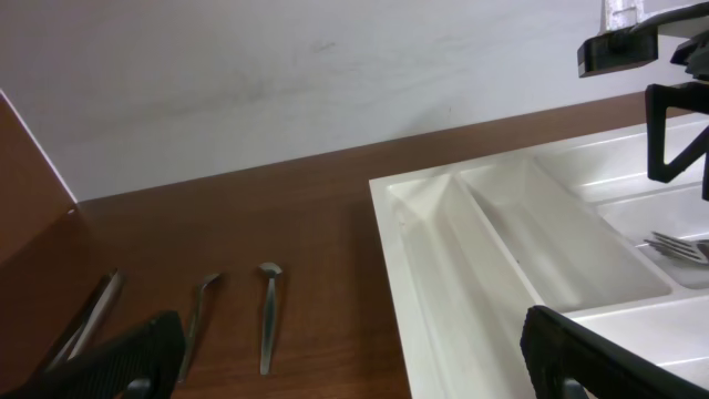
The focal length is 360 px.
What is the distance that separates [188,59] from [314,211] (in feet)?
1.021

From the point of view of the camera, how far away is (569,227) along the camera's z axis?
12.72 inches

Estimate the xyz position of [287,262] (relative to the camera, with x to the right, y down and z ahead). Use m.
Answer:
(-0.076, 0.068, 0.399)

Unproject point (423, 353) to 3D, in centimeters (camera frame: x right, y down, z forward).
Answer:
(4.3, 9.7, 22.9)

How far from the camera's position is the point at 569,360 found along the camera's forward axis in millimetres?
75

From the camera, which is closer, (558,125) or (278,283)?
(278,283)

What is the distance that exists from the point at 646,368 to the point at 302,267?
343 mm

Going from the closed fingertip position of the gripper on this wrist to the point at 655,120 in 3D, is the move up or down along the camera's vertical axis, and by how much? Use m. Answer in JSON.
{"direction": "up", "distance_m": 0.099}

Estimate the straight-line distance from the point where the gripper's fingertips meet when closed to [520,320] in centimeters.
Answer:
21.6

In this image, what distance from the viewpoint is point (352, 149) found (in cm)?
62.0

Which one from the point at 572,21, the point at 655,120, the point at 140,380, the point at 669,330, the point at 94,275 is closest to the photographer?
the point at 140,380

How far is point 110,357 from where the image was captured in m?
0.068

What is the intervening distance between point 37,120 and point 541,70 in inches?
32.33

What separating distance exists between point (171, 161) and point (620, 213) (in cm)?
65.0

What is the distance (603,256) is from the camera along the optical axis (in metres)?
0.283

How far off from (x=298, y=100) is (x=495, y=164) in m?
0.332

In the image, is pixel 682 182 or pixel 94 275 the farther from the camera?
pixel 94 275

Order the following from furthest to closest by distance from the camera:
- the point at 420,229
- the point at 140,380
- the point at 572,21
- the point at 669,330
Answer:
the point at 572,21
the point at 420,229
the point at 669,330
the point at 140,380

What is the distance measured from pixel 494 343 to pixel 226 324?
237mm

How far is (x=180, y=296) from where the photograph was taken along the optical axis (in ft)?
1.256

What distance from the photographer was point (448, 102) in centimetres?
59.1

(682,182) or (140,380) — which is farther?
(682,182)

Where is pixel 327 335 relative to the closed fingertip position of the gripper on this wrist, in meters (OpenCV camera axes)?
(-0.023, 0.080, 0.209)

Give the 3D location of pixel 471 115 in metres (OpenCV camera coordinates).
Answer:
(0.194, -0.142, 0.604)

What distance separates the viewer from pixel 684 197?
34.8 cm

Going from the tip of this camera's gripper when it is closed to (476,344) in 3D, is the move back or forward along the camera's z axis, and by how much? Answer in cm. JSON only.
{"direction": "forward", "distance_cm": 18.0}

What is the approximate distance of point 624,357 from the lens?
65 mm
